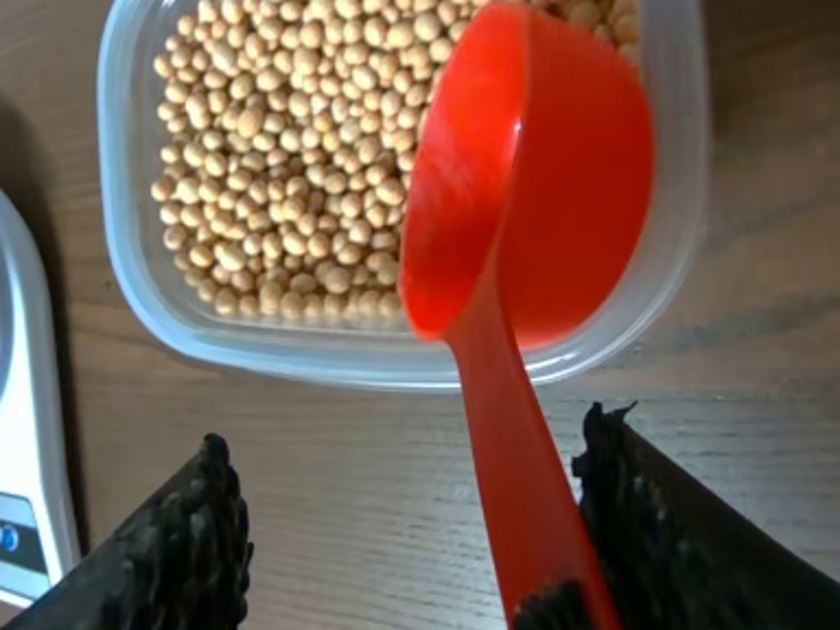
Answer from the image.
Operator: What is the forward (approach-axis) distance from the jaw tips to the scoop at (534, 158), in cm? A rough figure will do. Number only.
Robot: 4
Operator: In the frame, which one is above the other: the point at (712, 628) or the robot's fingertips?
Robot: the robot's fingertips
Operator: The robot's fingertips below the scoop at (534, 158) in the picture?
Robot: yes
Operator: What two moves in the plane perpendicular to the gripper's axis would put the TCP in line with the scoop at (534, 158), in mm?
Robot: right by 24 / up by 34
